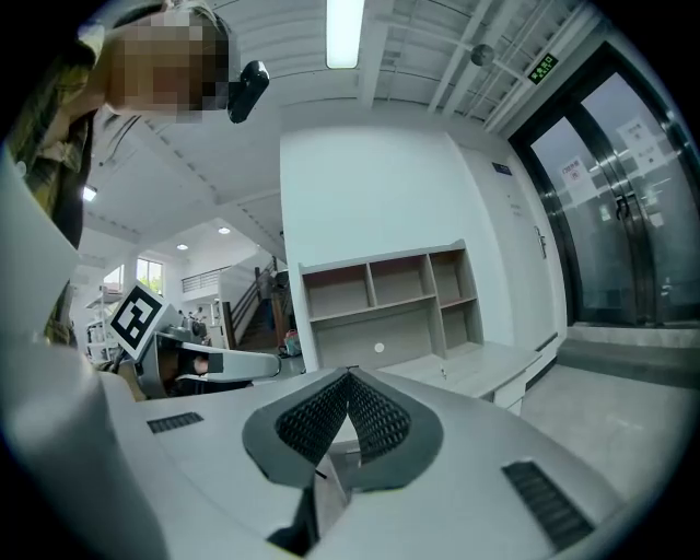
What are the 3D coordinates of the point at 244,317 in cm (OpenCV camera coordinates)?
(-297.6, 90.5, 408.6)

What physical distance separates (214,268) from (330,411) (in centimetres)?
541.8

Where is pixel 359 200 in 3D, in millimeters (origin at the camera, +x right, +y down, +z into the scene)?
(46, -498, 908)

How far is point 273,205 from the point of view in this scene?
93.67 inches

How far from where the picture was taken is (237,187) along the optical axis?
179.1 cm

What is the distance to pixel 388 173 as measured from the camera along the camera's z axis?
3.091 feet

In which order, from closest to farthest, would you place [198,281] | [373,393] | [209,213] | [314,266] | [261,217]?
[373,393], [314,266], [209,213], [261,217], [198,281]

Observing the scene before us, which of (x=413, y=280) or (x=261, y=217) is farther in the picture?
(x=261, y=217)

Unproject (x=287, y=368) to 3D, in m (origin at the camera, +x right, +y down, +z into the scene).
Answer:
(-0.954, 1.229, 2.210)

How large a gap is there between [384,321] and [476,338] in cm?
55.7

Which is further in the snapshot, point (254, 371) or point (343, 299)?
point (343, 299)

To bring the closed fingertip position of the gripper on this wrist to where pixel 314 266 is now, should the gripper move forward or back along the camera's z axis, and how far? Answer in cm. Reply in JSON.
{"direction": "forward", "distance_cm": 62.7}

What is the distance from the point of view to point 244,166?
150.7cm

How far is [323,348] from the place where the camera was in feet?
2.700

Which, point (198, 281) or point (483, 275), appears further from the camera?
point (198, 281)

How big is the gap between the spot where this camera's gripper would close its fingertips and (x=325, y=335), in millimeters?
764

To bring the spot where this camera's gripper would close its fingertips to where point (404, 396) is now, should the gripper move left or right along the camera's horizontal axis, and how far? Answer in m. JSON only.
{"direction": "right", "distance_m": 0.033}

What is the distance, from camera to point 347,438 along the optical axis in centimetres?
37.9

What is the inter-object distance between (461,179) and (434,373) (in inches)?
51.67

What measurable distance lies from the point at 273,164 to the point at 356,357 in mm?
2194

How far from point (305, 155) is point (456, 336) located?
1504 mm

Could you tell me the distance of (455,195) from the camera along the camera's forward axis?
962 millimetres

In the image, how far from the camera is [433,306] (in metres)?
0.788

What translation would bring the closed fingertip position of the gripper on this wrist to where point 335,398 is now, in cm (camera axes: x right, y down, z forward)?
(-0.3, 1.6, -1.8)

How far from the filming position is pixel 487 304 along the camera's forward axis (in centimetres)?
90.0

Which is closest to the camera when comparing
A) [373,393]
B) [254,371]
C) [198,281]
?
[373,393]

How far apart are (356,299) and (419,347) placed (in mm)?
449
